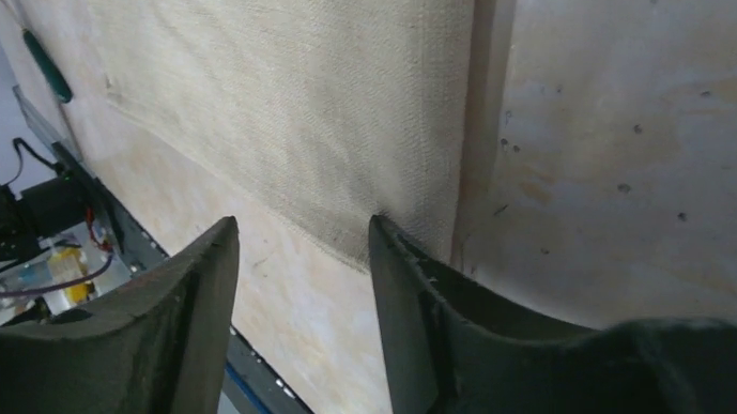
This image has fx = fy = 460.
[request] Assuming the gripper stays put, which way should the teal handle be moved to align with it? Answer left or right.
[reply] right
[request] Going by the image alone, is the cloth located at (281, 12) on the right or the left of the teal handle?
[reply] right
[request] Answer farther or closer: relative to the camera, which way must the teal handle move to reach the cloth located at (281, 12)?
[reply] closer
